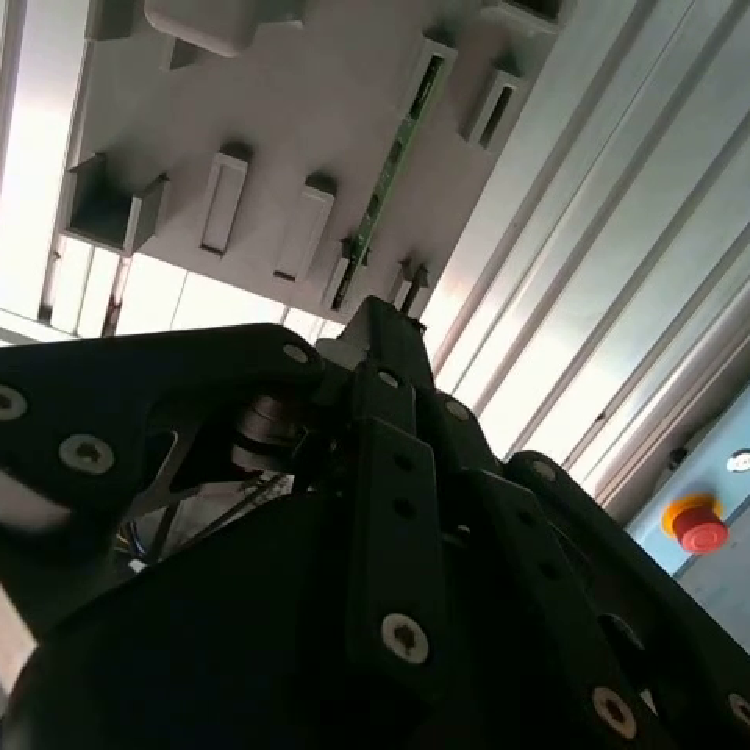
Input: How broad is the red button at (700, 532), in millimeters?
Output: Approx. 27 millimeters
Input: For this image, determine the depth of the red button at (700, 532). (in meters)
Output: Approx. 0.377 meters
